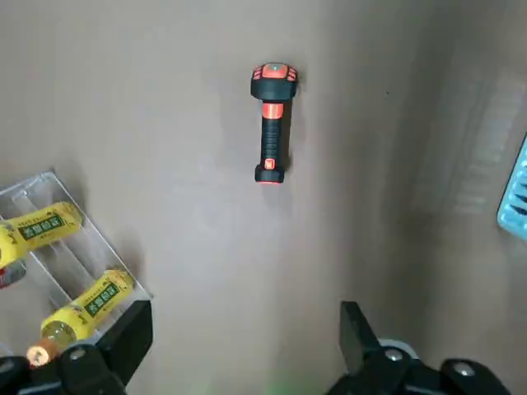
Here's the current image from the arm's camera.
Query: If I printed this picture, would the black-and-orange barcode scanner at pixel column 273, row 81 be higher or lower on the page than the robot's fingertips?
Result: higher
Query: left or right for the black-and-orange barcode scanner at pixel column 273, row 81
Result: right
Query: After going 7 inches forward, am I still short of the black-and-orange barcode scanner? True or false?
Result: true
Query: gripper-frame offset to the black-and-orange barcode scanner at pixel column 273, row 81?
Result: right by 0.6 inches, then up by 7.2 inches, then forward by 13.0 inches
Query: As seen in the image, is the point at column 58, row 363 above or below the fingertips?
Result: below
